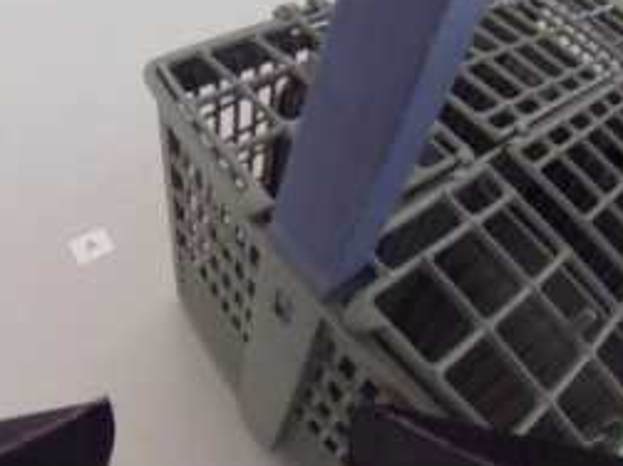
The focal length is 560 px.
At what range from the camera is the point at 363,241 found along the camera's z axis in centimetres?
10.0

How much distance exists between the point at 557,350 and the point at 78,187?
0.749 feet

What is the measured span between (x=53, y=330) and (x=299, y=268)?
0.490ft

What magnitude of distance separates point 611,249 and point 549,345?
0.105ft

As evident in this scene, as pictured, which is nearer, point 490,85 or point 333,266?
point 333,266

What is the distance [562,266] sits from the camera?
0.405ft

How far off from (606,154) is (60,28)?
342 mm

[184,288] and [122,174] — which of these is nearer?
[184,288]

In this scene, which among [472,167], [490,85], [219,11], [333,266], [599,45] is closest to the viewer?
[333,266]

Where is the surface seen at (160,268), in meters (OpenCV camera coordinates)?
(-0.066, 0.016, 0.240)

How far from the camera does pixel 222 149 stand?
0.414ft

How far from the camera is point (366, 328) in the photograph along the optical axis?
0.107 m

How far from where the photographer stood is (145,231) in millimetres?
251

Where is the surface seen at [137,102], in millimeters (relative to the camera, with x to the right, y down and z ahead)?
(-97, -75, 304)

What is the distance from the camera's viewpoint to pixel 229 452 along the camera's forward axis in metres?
0.196

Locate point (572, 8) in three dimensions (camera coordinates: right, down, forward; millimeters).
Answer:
(109, -92, 201)

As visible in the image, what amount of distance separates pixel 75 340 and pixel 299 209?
151 millimetres

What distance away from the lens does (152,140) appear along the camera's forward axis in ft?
0.941

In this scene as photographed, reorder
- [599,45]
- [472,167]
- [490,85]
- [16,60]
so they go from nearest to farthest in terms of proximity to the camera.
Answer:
[472,167], [490,85], [599,45], [16,60]

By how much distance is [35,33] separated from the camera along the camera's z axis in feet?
1.103

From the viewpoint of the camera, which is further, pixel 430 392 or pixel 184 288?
pixel 184 288

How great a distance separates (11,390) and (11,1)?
0.316 metres

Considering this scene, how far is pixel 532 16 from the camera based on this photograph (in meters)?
0.191
